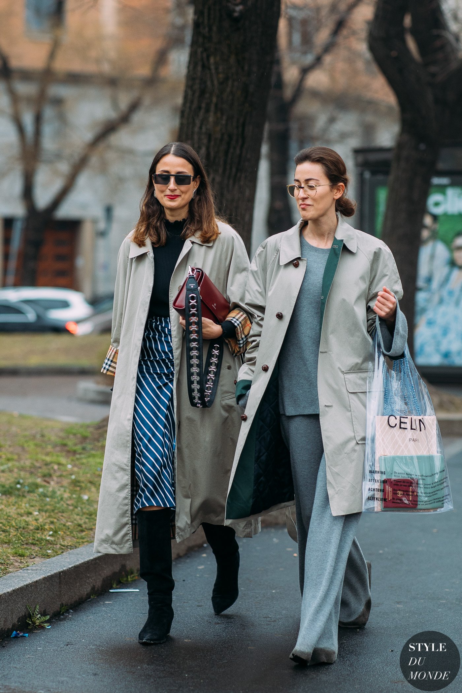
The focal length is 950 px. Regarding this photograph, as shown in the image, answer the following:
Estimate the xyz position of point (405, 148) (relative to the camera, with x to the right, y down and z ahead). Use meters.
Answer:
(1.99, -2.27, 10.90)

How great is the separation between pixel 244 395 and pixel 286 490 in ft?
1.46

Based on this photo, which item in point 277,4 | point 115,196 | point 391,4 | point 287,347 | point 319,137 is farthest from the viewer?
point 115,196

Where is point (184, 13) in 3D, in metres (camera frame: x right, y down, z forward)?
(-0.81, -5.81, 16.67)

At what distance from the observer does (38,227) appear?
2547 centimetres

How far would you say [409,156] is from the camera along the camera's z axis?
1086cm

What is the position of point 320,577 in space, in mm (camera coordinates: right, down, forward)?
(335, 864, 3570)

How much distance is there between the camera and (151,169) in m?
4.12

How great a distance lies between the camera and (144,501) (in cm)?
387

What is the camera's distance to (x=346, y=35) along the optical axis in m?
16.7

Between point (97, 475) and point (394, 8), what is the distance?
6.33 metres

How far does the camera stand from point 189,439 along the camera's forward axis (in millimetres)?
4016

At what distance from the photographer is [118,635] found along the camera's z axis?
4055 millimetres

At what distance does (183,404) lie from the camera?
13.1ft

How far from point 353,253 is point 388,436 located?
0.73m

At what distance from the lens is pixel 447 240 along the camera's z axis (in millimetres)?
13297

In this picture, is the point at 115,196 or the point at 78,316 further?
the point at 115,196

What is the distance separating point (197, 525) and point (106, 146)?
22.9 metres

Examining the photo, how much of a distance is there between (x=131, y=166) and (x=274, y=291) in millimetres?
25254

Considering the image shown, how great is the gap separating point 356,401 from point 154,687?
4.21ft

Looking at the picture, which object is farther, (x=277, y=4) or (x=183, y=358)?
(x=277, y=4)

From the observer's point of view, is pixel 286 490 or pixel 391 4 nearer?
pixel 286 490

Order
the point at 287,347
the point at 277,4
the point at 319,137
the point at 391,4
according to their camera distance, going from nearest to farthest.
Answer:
1. the point at 287,347
2. the point at 277,4
3. the point at 391,4
4. the point at 319,137
